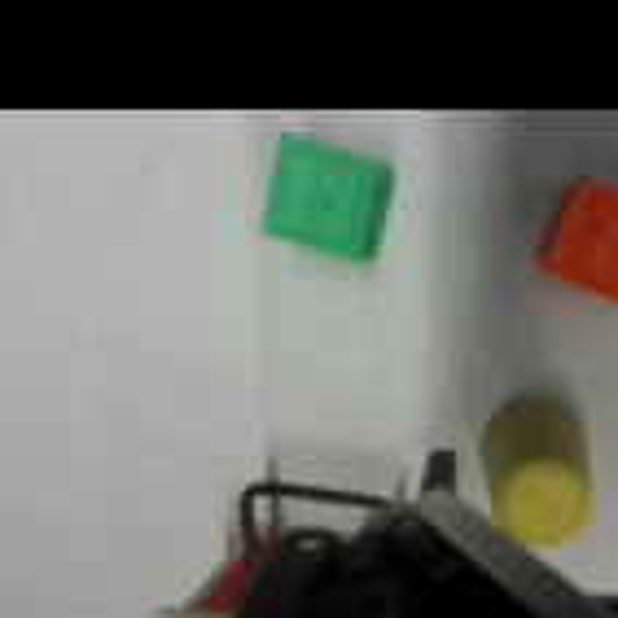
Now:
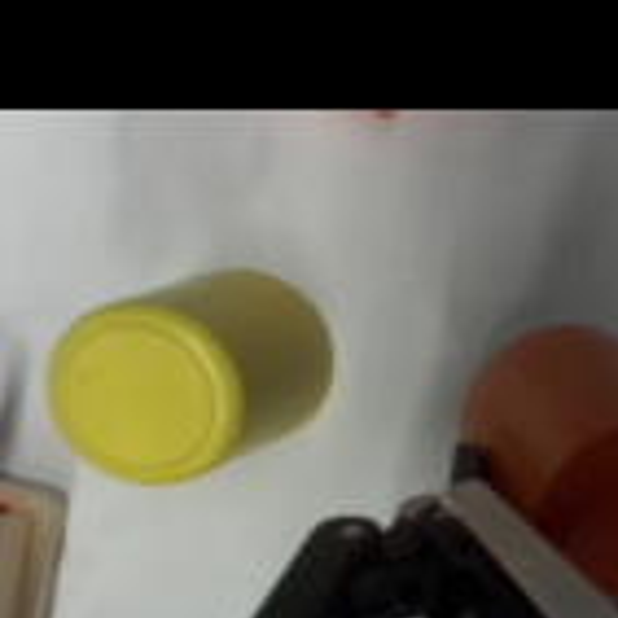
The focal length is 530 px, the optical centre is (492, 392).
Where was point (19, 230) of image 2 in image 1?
[398, 399]
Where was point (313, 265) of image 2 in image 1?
[570, 388]
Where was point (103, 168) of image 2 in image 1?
[442, 356]
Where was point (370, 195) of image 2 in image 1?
[601, 341]
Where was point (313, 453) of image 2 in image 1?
hidden
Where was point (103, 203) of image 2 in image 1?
[444, 376]
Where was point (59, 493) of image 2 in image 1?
hidden
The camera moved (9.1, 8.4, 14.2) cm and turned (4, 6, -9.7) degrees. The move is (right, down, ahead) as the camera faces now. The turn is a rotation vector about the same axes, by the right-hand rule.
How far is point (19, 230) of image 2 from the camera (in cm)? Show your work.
Same point in image 1: (398, 399)
Lens distortion: small
With the camera's turn undone = (398, 399) rotated by (-4, -6, 9.7) degrees = (336, 415)
Parallax in x = 336 − 19 = 317 px
Pixels from centre = 336 − 492 = -156 px
Depth = (focal length × move right − pixels from centre × move ahead) / parallax = (530 × 9.1 − (-156) × 14.2) / 317 = (4823 − (-2215.2)) / 317 = 7038.2 / 317 = 22.2 cm
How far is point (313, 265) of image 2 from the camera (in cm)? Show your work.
Same point in image 1: (570, 388)
Lens distortion: small
With the camera's turn undone = (570, 388) rotated by (-4, -6, 9.7) degrees = (511, 433)
Parallax in x = 511 − 313 = 198 px
Pixels from centre = 511 − 492 = 19 px
Depth = (focal length × move right − pixels from centre × move ahead) / parallax = (530 × 9.1 − 19 × 14.2) / 198 = (4823 − 269.8) / 198 = 4553.2 / 198 = 23.0 cm
